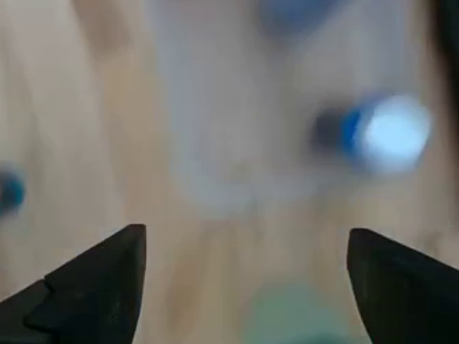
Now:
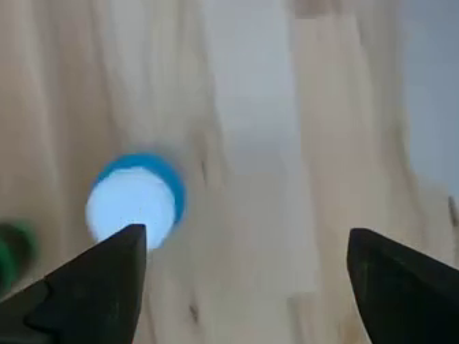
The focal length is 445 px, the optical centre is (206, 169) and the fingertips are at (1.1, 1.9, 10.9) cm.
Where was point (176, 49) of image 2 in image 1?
[7, 92]
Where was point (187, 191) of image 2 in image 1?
[25, 194]
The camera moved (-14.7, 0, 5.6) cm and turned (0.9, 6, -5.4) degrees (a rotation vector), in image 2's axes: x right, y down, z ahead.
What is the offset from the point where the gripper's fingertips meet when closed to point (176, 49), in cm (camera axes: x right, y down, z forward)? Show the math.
Same point in image 1: (7, 92)
Lens distortion: small
Corrected for the turn = (7, 92) rotated by (-0.9, -6, 5.4) degrees = (-43, 74)
Shift in x = -43 − 176 = -219 px
Pixels from centre = -43 − 206 = -249 px
Depth = (focal length × move right − pixels from centre × move ahead) / shift = (445 × (-14.7) − (-249) × 5.6) / (-219) = (-6541.5 − (-1394.4)) / (-219) = -5147.1 / (-219) = 23.5 cm
Right of the camera = (x − centre x) × depth / focal length = (176 − 206) × 23.5 / 445 = -1.6 cm
Down from the camera = (y − centre y) × depth / focal length = (49 − 169) × 23.5 / 445 = -6.3 cm
Offset = (right, down, depth) − fingertips = (-1.6, -6.3, 23.5) − (1.1, 1.9, 10.9) = (-2.7, -8.2, 12.6) cm
Would the fingertips close on that exact spot? no
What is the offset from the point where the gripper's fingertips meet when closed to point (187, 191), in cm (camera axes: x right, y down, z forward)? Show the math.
Same point in image 1: (25, 194)
Lens distortion: small
Corrected for the turn = (25, 194) rotated by (-0.9, -6, 5.4) degrees = (-34, 182)
Shift in x = -34 − 187 = -221 px
Pixels from centre = -34 − 206 = -240 px
Depth = (focal length × move right − pixels from centre × move ahead) / shift = (445 × (-14.7) − (-240) × 5.6) / (-221) = (-6541.5 − (-1344)) / (-221) = -5197.5 / (-221) = 23.5 cm
Right of the camera = (x − centre x) × depth / focal length = (187 − 206) × 23.5 / 445 = -1.0 cm
Down from the camera = (y − centre y) × depth / focal length = (191 − 169) × 23.5 / 445 = 1.2 cm
Offset = (right, down, depth) − fingertips = (-1.0, 1.2, 23.5) − (1.1, 1.9, 10.9) = (-2.1, -0.7, 12.6) cm
Would the fingertips close on that exact spot? no
